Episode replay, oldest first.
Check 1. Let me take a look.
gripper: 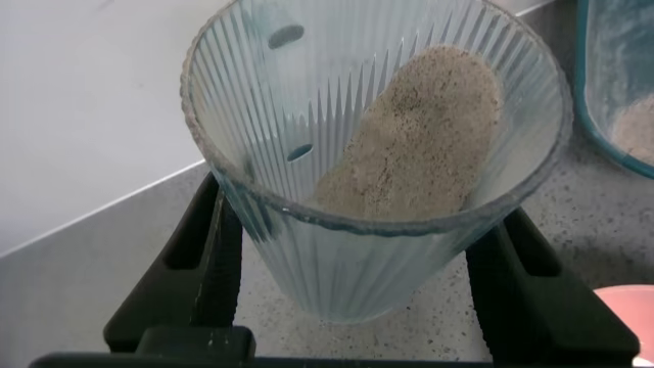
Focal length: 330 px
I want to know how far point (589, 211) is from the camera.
Roughly 254 millimetres.

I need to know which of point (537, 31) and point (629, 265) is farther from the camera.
Point (537, 31).

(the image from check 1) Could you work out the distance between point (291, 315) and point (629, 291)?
Roughly 271 millimetres.

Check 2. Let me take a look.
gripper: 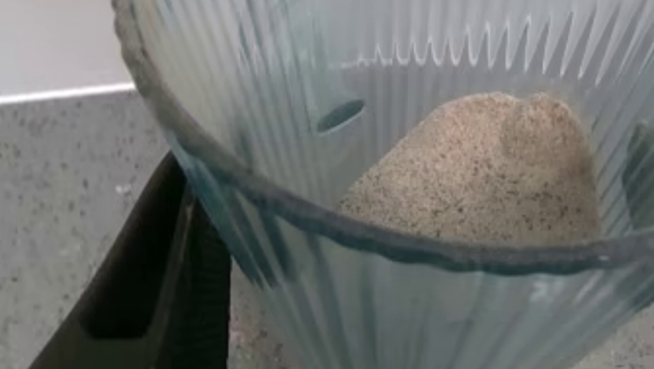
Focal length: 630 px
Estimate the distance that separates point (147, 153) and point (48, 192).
Roughly 47 millimetres.

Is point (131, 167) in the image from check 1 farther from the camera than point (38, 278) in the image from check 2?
Yes.

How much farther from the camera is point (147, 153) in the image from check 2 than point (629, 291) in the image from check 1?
125 millimetres.

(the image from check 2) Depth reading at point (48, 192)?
Roughly 299 millimetres.

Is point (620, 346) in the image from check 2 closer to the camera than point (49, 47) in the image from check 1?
Yes.

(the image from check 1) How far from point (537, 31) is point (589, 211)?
Roughly 177 millimetres.

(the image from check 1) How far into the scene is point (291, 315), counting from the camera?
Roughly 344 millimetres.

